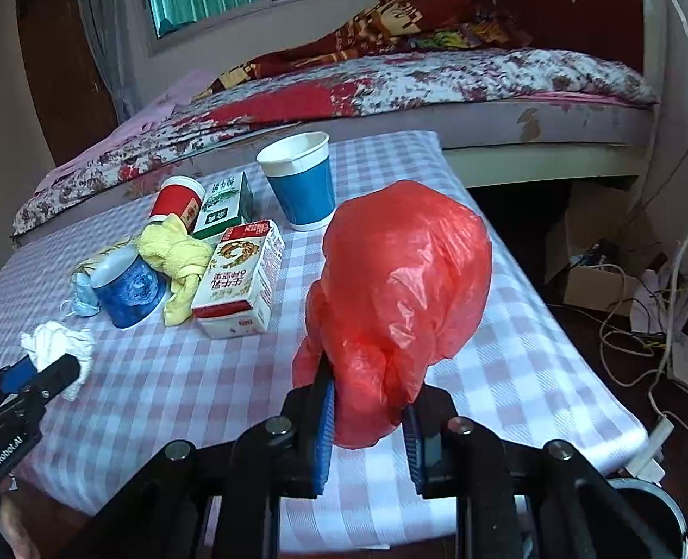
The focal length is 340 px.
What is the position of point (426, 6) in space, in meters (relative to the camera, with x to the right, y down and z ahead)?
(0.314, -1.110, 0.988)

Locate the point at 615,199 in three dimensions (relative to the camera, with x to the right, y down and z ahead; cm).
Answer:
(75.8, -22.4, 68.5)

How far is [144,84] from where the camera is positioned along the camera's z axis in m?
1.619

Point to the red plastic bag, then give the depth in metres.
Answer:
(405, 293), 0.091 metres

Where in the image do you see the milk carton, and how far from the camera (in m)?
(239, 280), 0.239 m

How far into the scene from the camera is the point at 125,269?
26.7cm

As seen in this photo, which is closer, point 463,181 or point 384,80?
point 384,80

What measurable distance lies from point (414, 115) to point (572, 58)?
0.443 m

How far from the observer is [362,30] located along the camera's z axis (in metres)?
1.141

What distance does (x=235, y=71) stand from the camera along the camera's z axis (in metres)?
1.164

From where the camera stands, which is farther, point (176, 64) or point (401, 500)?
point (176, 64)

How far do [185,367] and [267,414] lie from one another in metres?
0.087

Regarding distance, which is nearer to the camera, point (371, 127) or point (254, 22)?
point (371, 127)

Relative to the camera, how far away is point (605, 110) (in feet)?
1.685

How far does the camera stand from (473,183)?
67.0 centimetres

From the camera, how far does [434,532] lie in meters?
0.133

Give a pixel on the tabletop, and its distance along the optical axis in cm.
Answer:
(188, 380), 21.8 cm

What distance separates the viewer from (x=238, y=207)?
0.330 m

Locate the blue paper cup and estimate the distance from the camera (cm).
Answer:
[302, 190], 29.8 cm

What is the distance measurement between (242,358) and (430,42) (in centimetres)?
135.1

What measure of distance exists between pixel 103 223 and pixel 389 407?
67.5 centimetres
